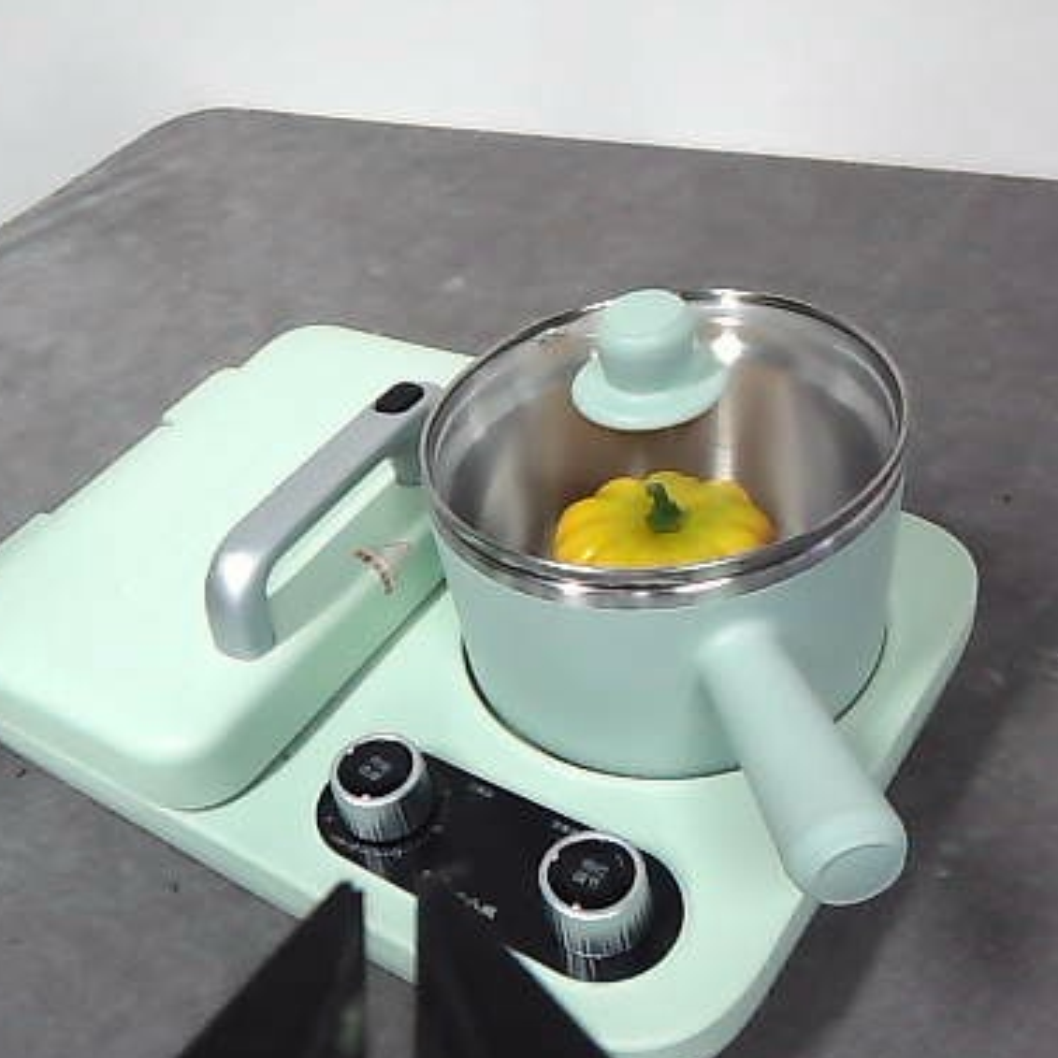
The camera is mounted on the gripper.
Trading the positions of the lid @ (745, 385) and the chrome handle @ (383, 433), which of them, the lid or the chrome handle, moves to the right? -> the chrome handle
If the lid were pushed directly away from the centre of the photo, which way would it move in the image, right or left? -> right
